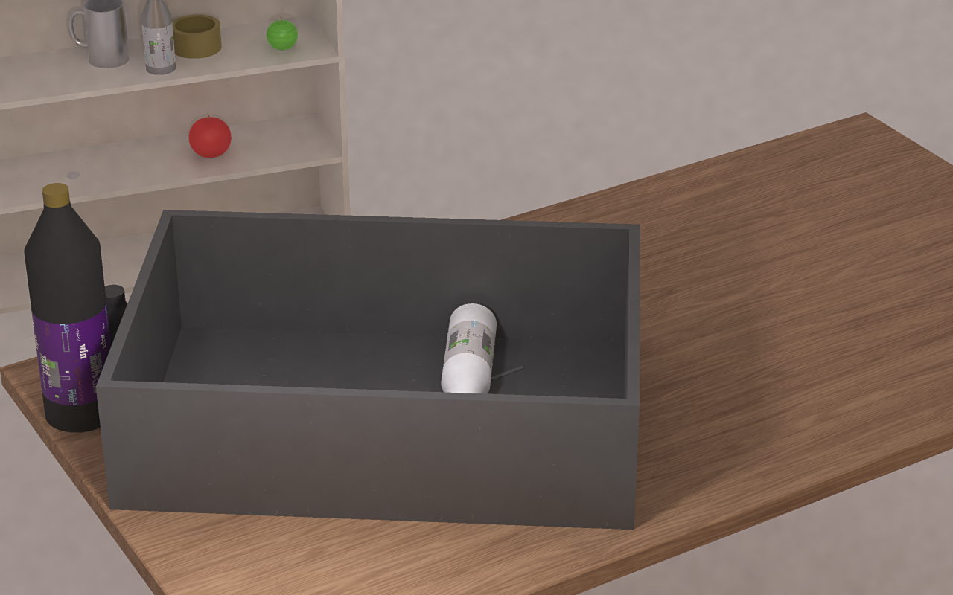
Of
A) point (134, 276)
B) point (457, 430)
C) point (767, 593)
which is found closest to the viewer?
point (457, 430)

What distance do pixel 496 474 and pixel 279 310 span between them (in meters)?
0.491

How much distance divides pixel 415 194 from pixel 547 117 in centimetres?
45.5

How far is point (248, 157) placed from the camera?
4257 millimetres

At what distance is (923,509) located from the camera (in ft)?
12.028

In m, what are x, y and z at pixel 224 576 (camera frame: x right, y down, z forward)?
(-0.277, 0.307, 2.409)

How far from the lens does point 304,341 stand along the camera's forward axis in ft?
9.211

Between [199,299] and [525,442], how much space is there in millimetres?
587

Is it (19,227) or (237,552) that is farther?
(19,227)

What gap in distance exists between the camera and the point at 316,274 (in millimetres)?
2782

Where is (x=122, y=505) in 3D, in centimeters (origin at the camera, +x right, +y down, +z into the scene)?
(-40.5, 23.8, 250.7)

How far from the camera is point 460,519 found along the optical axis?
2.486m

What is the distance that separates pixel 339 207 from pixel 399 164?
1.258 feet

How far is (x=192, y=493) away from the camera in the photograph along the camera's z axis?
249.1cm

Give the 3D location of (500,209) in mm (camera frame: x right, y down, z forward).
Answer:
(50, -183, 4541)

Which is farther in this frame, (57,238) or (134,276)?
(134,276)

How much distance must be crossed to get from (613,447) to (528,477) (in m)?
0.104

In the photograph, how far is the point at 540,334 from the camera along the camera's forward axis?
9.210 ft

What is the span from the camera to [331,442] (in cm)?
244.1

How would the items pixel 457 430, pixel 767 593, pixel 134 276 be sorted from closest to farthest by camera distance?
pixel 457 430
pixel 767 593
pixel 134 276

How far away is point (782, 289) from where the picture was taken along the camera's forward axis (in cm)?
292.0

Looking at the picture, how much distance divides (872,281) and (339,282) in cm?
72.3

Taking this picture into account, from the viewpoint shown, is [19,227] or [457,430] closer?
[457,430]
